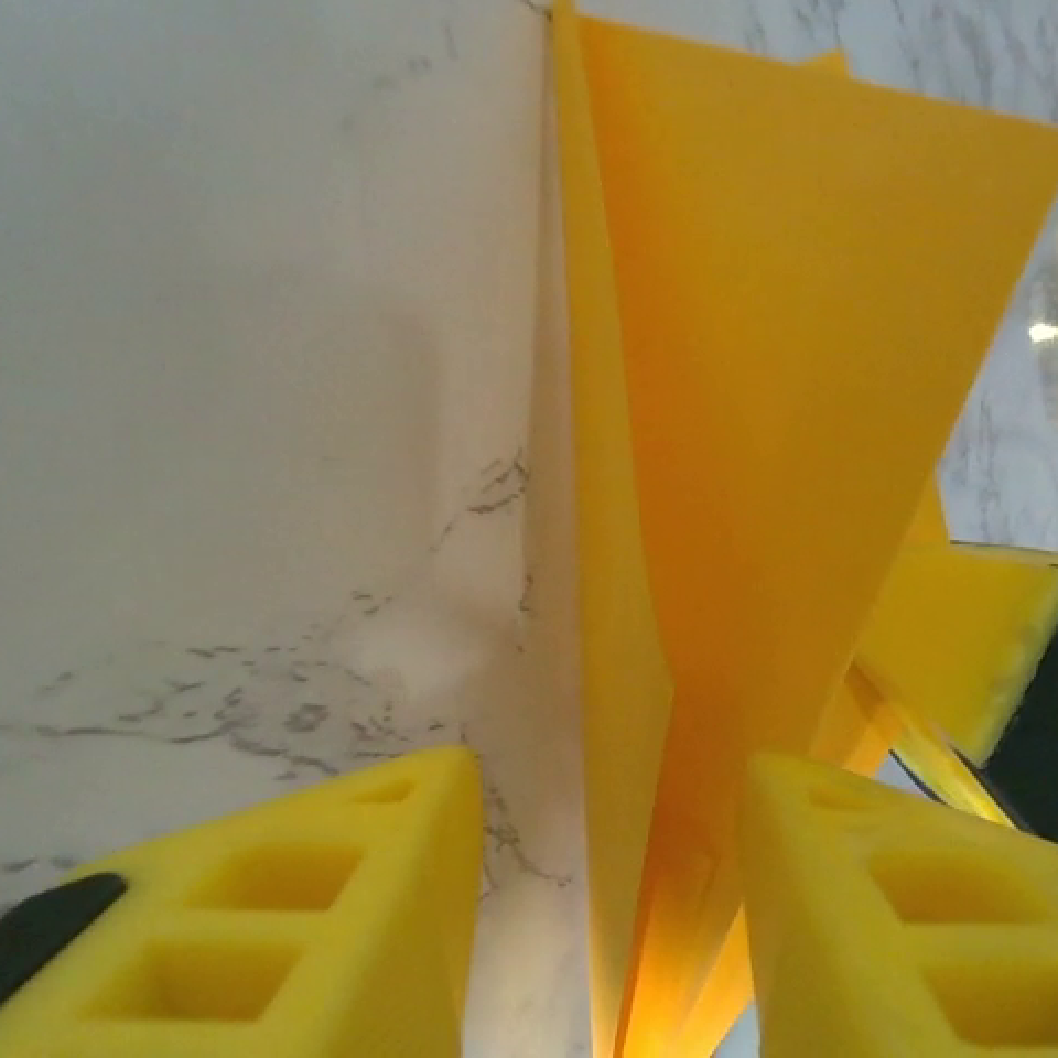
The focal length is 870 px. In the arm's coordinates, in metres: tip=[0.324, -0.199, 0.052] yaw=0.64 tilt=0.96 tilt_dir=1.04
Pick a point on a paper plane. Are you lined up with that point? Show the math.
Paper plane: pixel (783, 375)
Where the gripper would land, going straight down: (373, 700)
Error right in the picture ≈ 0.046 m
Error up in the picture ≈ 0.045 m
Picture right, in the arm's axes = (cos(yaw), sin(yaw)) = (cos(0.64), sin(0.64)) = (0.802, 0.597)
Picture up, in the arm's axes = (-sin(yaw), cos(yaw)) = (-0.597, 0.802)
Move = error right × picture right + error up × picture up = 0.046 × (0.802, 0.597) + 0.045 × (-0.597, 0.802) = (0.010, 0.064) m
Goal = tip + move = (0.324, -0.199) + (0.010, 0.064) = (0.334, -0.135) m
Length of the move = √(0.010² + 0.064²) = 0.065 m
Lined up (within 0.02 m)? 0.065 ≥ 0.02, so no
